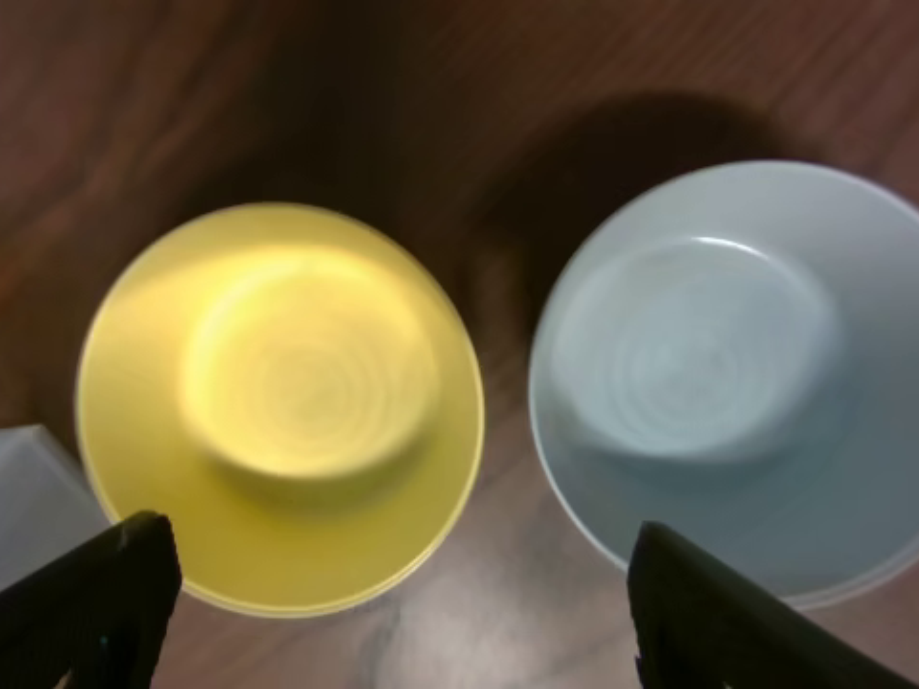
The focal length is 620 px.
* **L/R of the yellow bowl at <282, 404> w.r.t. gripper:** left
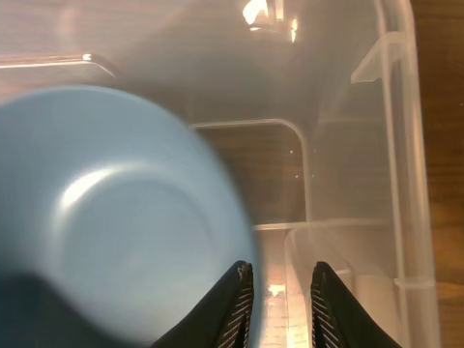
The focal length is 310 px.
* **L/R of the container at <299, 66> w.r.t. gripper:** right
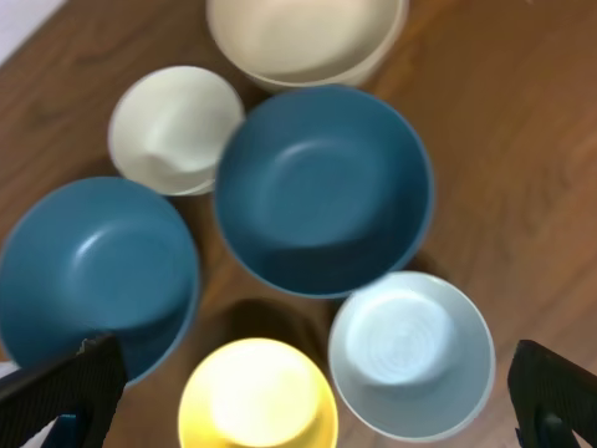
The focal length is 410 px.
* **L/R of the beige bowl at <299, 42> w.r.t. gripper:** left
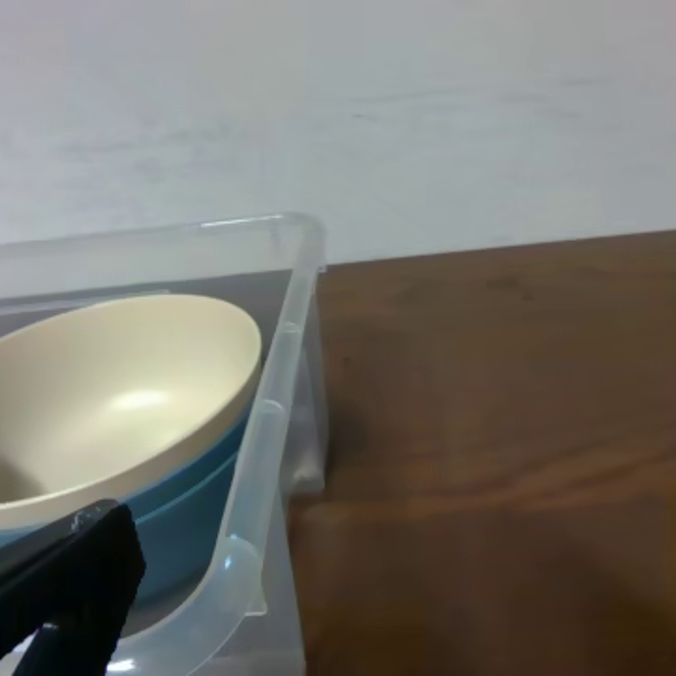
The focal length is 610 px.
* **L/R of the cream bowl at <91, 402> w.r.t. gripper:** left
